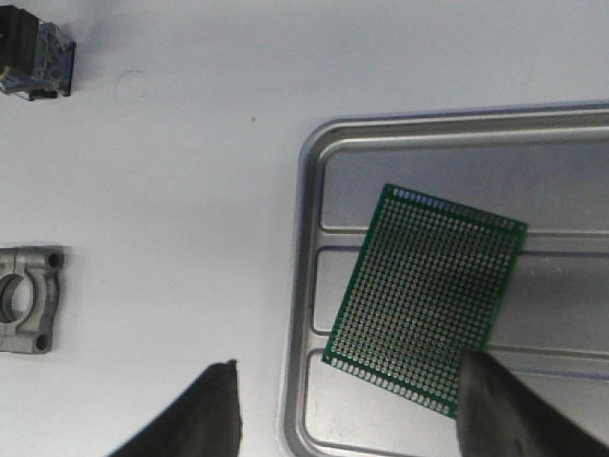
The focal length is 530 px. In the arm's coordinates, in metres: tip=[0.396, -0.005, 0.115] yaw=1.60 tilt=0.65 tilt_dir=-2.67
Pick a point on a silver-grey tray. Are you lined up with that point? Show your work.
Silver-grey tray: pixel (593, 328)
Spot straight below the gripper: (427, 383)
Gap right in the picture ≈ 0.062 m
Gap up in the picture ≈ 0.018 m
Picture right, in the arm's axes = (cos(yaw), sin(yaw)) = (cos(1.60), sin(1.60)) = (-0.029, 1.000)
Picture up, in the arm's axes = (-sin(yaw), cos(yaw)) = (-1.000, -0.029)
Move = gap right × picture right + gap up × picture up = 0.062 × (-0.029, 1.000) + 0.018 × (-1.000, -0.029) = (-0.020, 0.061) m
New position = tip + move = (0.396, -0.005) + (-0.020, 0.061) = (0.376, 0.056) m
Distance to move = √((-0.020)² + 0.061²) = 0.064 m
Lined up (within 0.02 m)? 0.064 ≥ 0.02, so no
